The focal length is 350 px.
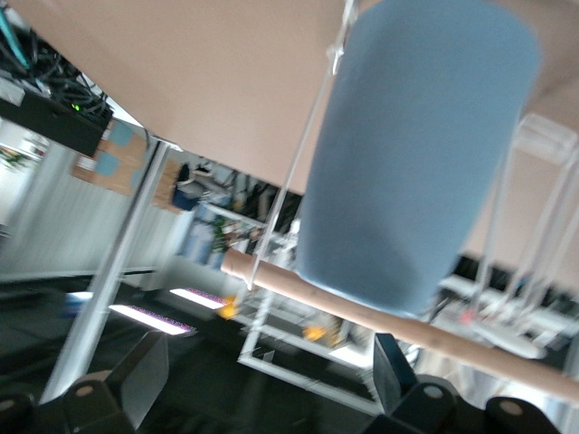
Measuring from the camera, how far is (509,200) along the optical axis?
1.409 feet

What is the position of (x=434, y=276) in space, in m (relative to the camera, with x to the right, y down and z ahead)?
(0.054, 0.021, 0.133)

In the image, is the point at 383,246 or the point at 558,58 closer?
the point at 383,246

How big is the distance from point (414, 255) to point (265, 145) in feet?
1.608

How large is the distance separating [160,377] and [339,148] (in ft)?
0.384

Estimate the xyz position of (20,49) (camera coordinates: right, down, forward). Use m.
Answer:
(-0.388, -0.245, 0.498)

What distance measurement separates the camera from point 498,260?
0.804 m

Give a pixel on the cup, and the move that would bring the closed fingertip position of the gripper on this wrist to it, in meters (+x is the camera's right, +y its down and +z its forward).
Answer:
[416,155], offset (0.053, -0.085, -0.045)

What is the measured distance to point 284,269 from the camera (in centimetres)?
19.1

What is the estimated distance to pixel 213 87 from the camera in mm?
430

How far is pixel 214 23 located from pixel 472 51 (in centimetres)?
24.5

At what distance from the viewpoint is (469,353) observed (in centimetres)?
18.6

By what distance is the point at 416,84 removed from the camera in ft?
0.381

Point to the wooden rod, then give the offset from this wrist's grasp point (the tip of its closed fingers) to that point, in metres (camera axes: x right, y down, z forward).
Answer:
(489, 353), offset (0.116, 0.008, 0.022)

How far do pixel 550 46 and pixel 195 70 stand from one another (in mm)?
338

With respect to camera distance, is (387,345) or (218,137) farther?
(218,137)

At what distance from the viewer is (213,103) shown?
48.5cm

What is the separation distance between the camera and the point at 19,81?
1.886 ft

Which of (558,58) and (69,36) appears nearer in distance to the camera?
(558,58)
